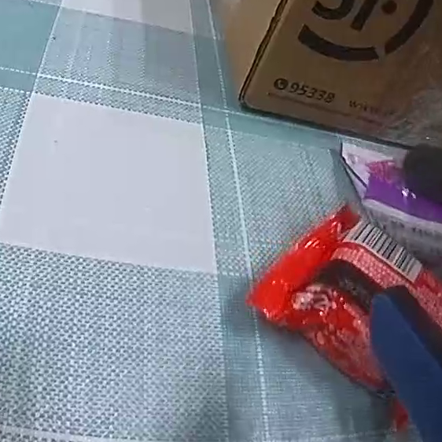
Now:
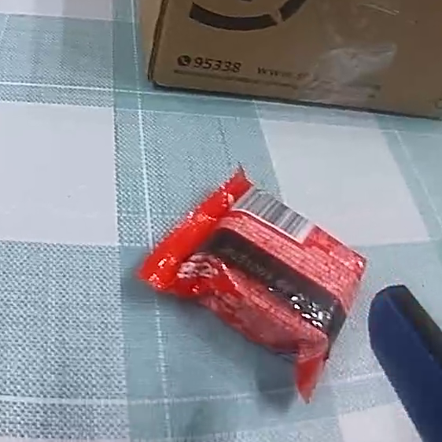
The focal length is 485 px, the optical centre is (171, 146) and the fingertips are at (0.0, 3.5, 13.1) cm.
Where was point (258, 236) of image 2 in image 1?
[374, 270]
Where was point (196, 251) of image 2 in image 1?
[311, 281]
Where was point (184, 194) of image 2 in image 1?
[278, 223]
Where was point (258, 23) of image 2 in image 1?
[361, 55]
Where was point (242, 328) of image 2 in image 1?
[349, 365]
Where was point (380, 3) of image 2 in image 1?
out of view
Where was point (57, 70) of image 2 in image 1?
[141, 77]
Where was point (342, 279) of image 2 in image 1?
out of view
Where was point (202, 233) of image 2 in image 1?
[316, 264]
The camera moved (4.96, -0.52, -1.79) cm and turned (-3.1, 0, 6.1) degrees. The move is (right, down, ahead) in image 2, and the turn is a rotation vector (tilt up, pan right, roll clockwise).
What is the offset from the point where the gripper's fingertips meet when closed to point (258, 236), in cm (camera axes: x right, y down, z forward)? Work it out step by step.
In image 1: (374, 270)
Lens distortion: too large to triangulate
Estimated depth ≈ 20.1 cm
Right of the camera = (x − centre x) × depth / focal length = (258 − 171) × 20.1 / 485 = 3.6 cm
Down from the camera = (y − centre y) × depth / focal length = (236 − 146) × 20.1 / 485 = 3.7 cm
Offset = (right, down, depth) − fingertips = (3.6, 3.7, 20.1) − (0.0, 3.5, 13.1) = (3.6, 0.2, 7.0) cm
Between the fingers? no
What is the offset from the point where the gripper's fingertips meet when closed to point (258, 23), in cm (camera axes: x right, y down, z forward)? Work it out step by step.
In image 1: (361, 55)
Lens distortion: too large to triangulate
Estimated depth ≈ 26.9 cm
Right of the camera ≈ 5.0 cm
Down from the camera ≈ -7.1 cm
Offset = (right, down, depth) − fingertips = (5.0, -7.1, 26.9) − (0.0, 3.5, 13.1) = (5.0, -10.6, 13.8) cm
Between the fingers? no
